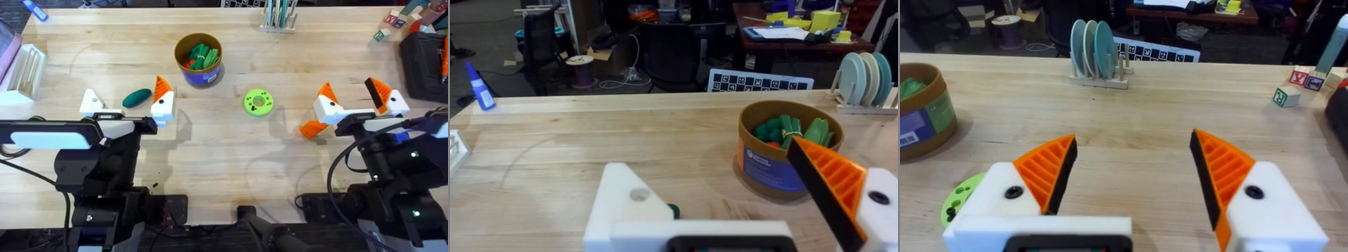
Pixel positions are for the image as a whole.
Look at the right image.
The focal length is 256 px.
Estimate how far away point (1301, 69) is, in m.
0.553
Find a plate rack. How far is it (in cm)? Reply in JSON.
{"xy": [1100, 82], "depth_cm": 54.3}
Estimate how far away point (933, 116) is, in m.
0.374
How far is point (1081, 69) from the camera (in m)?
0.531
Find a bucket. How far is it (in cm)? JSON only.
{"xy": [925, 108], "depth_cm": 35.9}
